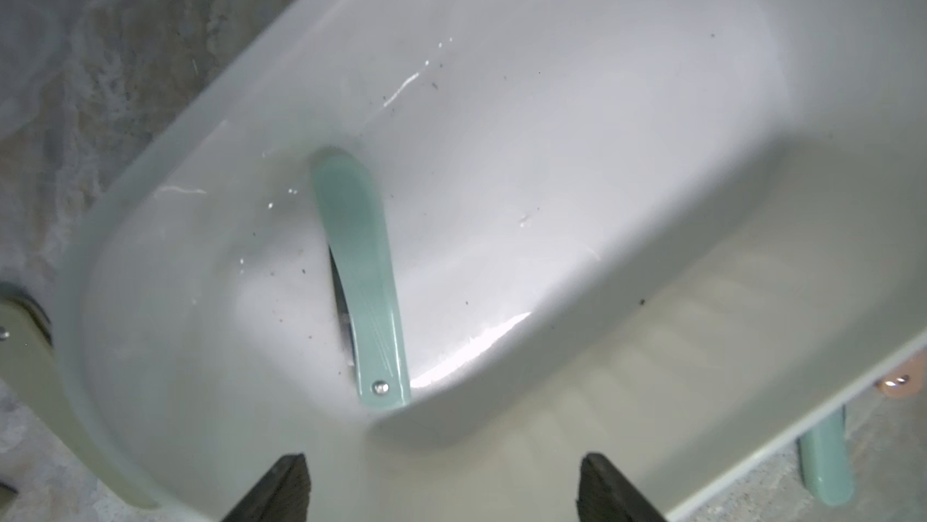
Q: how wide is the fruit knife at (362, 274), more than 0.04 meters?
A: no
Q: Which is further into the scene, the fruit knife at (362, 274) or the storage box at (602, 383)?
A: the storage box
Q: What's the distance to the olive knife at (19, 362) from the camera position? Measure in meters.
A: 0.143 meters
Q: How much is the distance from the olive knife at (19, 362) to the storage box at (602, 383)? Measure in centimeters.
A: 24.1 centimeters
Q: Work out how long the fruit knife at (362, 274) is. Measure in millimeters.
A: 96 millimeters
